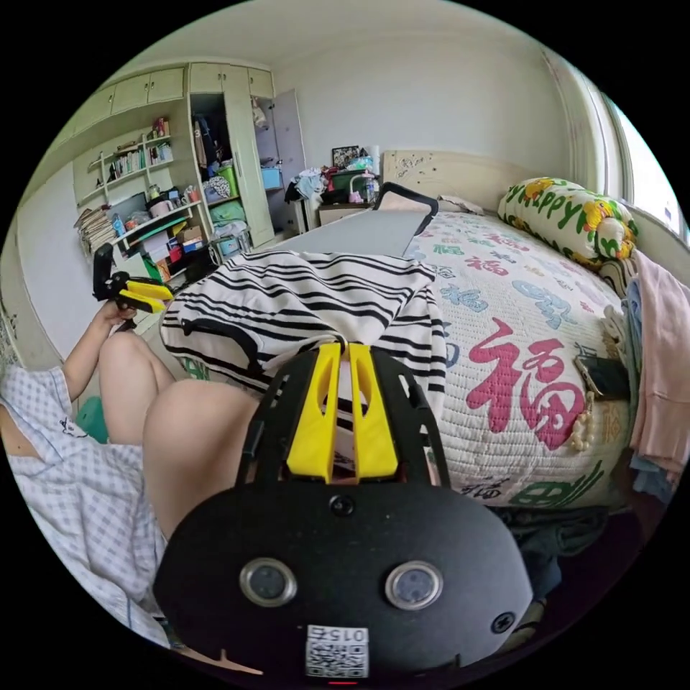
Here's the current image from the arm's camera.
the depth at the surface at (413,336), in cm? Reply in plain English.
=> In this image, the depth of the surface at (413,336) is roughly 23.9 cm.
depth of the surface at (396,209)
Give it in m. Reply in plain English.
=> The camera sees the surface at (396,209) at a depth of 1.360 m.
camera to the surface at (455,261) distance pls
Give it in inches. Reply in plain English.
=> From where the picture was taken, the surface at (455,261) is about 17.1 in away.
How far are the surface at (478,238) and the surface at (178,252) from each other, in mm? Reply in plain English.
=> The surface at (478,238) and the surface at (178,252) sit about 2614 mm from each other.
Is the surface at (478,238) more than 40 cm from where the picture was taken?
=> Yes.
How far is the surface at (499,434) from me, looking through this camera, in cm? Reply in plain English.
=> In this image, the depth of the surface at (499,434) is roughly 16.9 cm.
